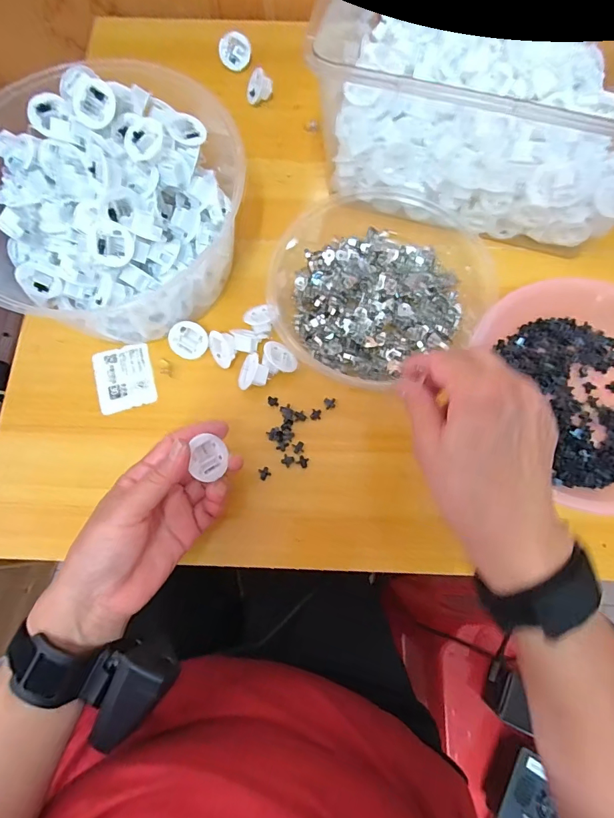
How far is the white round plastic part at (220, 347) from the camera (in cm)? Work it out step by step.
Endpoints: (217, 331), (226, 369)
True size ≈ 3.4 cm
Apparent size = √((226 − 217)² + (369 − 331)²) = 39 px
Focal length ≈ 430 px
Distance from the camera = focal length × true size ÷ apparent size = 430 × 3.4 ÷ 39 = 37.5 cm
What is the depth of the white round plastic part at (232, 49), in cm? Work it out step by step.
Endpoints: (234, 30), (234, 72)
True size ≈ 4.6 cm
Apparent size = 72 − 30 = 42 px
Distance from the camera = focal length × true size ÷ apparent size = 430 × 4.6 ÷ 42 = 47.1 cm
